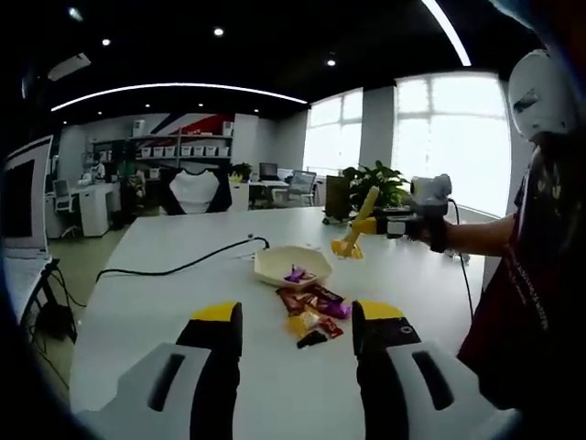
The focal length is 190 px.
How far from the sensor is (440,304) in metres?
0.35

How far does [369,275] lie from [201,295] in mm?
445

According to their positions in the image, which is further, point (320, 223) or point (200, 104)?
point (200, 104)

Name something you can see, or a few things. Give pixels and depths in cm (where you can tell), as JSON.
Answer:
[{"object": "monitor", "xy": [23, 197]}, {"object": "orange snack packet", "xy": [343, 247], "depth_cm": 34.6}, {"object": "white table", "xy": [165, 321], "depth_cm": 25.4}, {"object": "white hexagonal bowl", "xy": [291, 266]}, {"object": "dark red shirt", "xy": [540, 284]}, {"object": "potted plant", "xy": [377, 183]}]

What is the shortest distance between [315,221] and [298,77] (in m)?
3.29

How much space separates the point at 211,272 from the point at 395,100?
3019mm

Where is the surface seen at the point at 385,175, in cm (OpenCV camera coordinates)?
(46.3, -22.6, 94.0)

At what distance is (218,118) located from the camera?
434.2cm

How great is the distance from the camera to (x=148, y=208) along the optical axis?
3.29m

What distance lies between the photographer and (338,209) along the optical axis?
44.41 inches

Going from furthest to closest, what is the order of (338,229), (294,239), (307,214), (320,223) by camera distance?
(307,214)
(320,223)
(338,229)
(294,239)

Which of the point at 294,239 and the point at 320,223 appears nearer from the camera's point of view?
the point at 294,239

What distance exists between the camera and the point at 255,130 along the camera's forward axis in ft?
15.71

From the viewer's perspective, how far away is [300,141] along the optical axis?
4343 millimetres

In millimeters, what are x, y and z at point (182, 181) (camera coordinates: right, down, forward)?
(-698, -221, 994)

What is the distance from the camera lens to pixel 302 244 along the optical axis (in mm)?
714

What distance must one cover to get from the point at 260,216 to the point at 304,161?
349.1cm

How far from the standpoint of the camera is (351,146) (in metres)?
3.11
